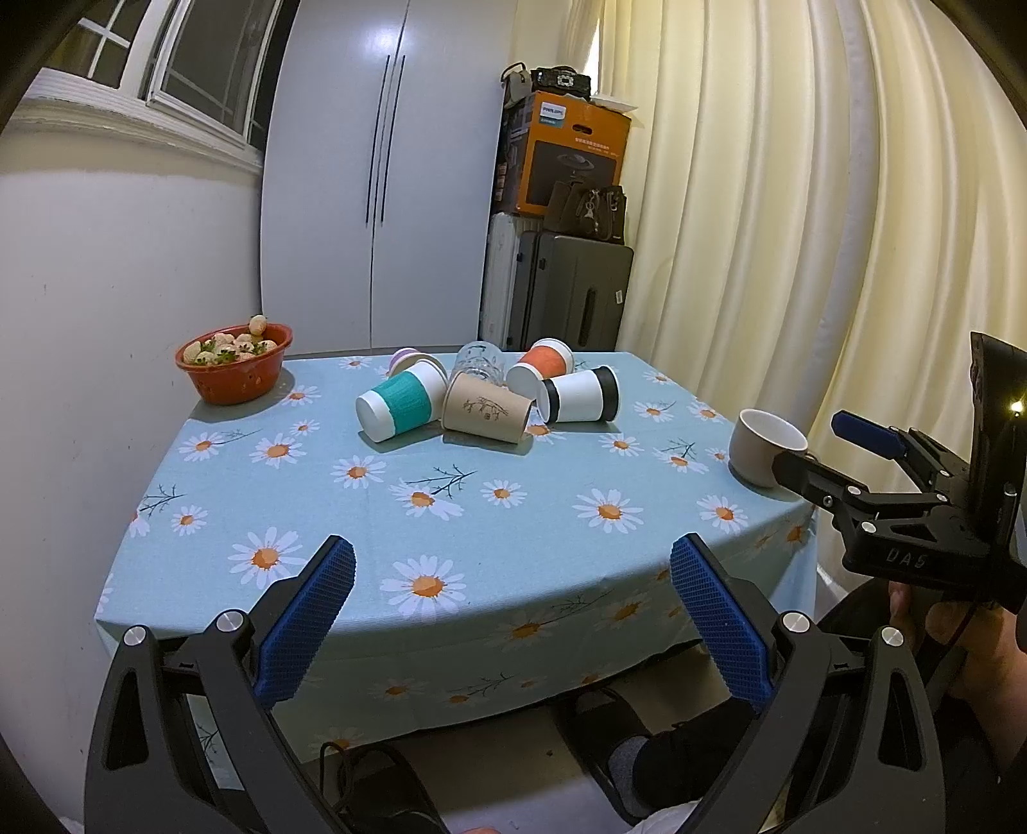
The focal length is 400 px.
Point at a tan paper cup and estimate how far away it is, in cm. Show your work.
Location: (483, 409)
Edges: (445, 398), (527, 420)
Size in the image = sqrt((527 - 445)**2 + (420 - 398)**2) = 85 px
Physical size ~ 9.1 cm
Depth = focal length * physical size / size in the image = 400 * 9.1 / 85 = 42.8 cm
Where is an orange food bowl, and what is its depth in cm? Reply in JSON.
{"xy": [233, 383], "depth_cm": 41.3}
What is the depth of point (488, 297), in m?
1.75
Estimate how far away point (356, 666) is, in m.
0.24
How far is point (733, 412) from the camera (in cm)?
108.5
